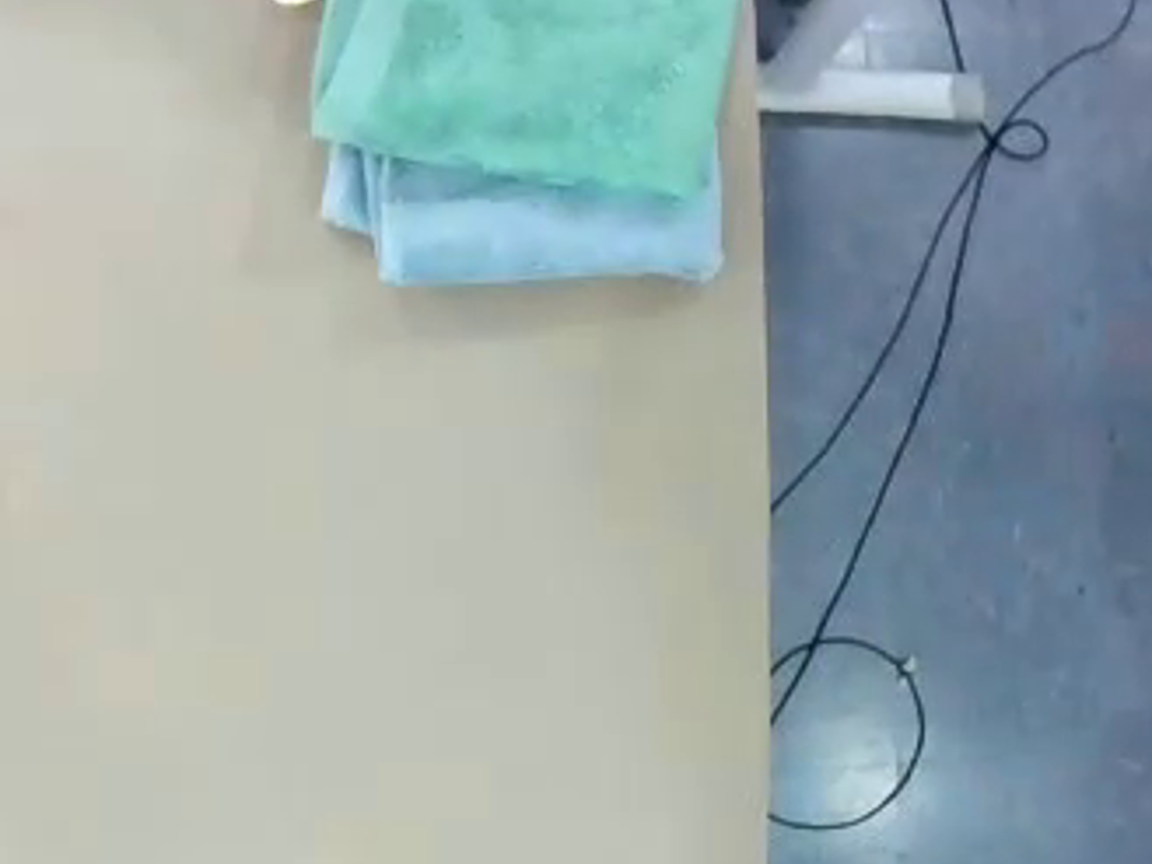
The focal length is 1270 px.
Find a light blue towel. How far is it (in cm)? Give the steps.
Pixel: (442, 225)
Edge pixels: (323, 215), (718, 226)
Span in pixels = √((718 - 323)² + (226 - 215)²) = 395 px
Actual span ≈ 17.7 cm
Distance = focal length × actual span / span in pixels = 1270 × 17.7 / 395 = 56.9 cm
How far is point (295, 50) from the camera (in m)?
0.539
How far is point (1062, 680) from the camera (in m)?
1.527
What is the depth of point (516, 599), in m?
0.565
